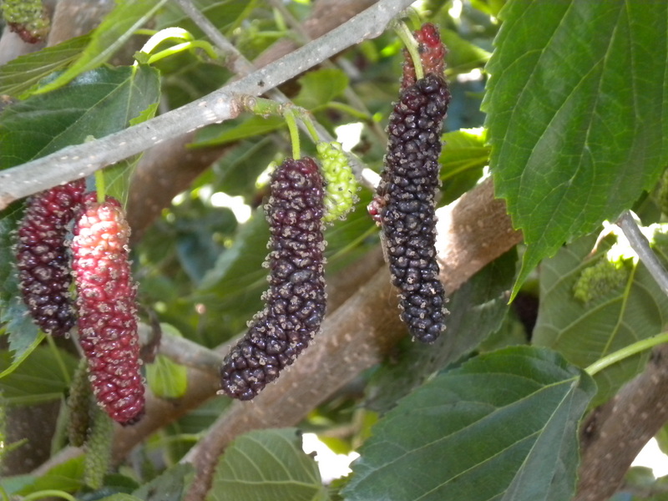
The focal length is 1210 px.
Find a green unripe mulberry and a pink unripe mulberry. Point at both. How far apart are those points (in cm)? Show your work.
Green unripe mulberry: pixel (336, 181), depth ≈ 37.0 cm
Pink unripe mulberry: pixel (107, 308), depth ≈ 35.5 cm
Gap across the image ≈ 7.8 cm
Depth gap = 37.0 − 35.5 = 1.5 cm
Distance = √(gap across the image² + depth gap²) = √(7.8² + 1.5²) = 7.9 cm
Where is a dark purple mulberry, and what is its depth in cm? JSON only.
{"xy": [414, 204], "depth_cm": 36.9}
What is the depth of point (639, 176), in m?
0.36
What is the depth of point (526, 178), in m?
0.37
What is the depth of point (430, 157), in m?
0.37
